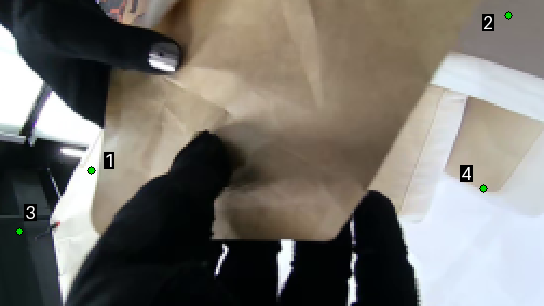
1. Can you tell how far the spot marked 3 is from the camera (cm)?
197.5
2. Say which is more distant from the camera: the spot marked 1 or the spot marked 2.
spot marked 1
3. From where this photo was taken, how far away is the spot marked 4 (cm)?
38.8
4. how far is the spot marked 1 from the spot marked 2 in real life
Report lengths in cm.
114.5
